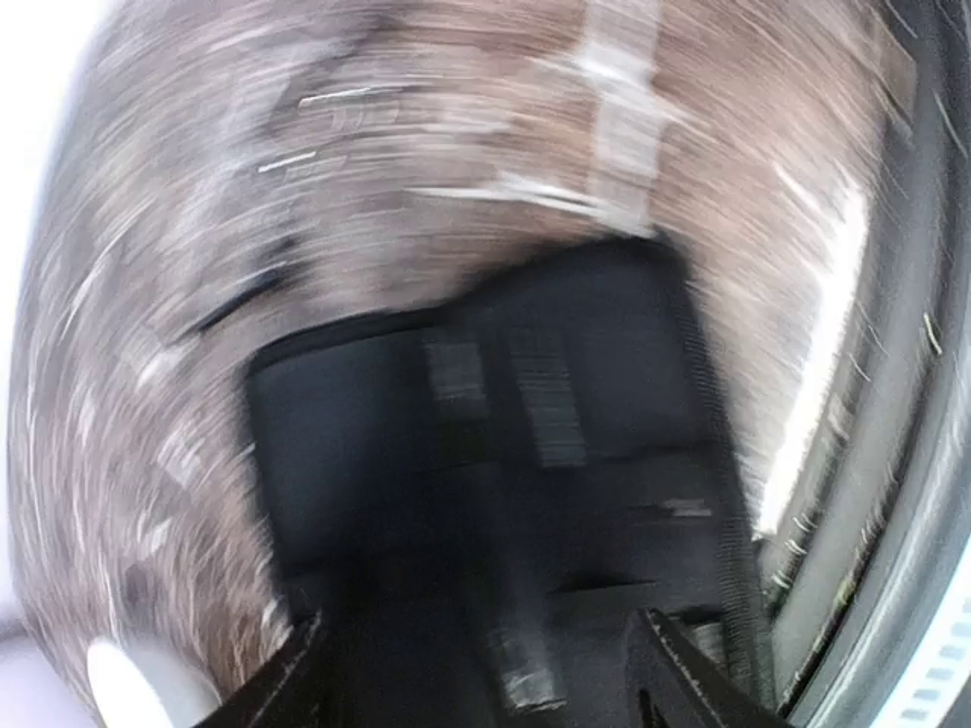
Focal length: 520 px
Q1. how far is the case near 501,439 off the gripper centerline, left or right? Give it in centimetres.
A1. 0.8 cm right

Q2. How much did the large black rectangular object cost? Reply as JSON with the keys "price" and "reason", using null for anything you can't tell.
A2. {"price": null, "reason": "The photo doesn't show what it cost."}

Q3. What is the forward (approach-axis) distance from the jaw tips to the case near 501,439? Give it in centimetres.
A3. 10.7 cm

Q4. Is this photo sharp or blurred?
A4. Blurred by motion

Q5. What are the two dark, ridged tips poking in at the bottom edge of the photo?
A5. The gripper's fingers

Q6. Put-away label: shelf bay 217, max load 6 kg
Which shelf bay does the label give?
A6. Bay 217

